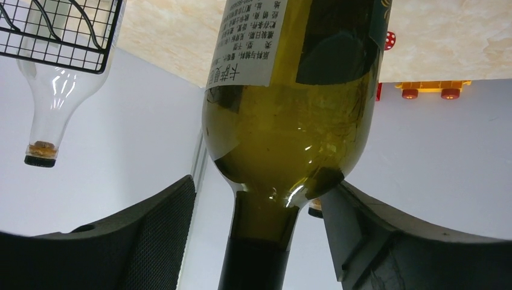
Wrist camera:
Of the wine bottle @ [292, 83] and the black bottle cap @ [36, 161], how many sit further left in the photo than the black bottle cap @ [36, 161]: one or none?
none
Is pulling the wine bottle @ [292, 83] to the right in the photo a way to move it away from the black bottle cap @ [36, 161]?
yes
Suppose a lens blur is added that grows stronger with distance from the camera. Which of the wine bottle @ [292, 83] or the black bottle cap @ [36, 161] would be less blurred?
the wine bottle
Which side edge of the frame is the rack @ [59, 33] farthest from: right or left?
right
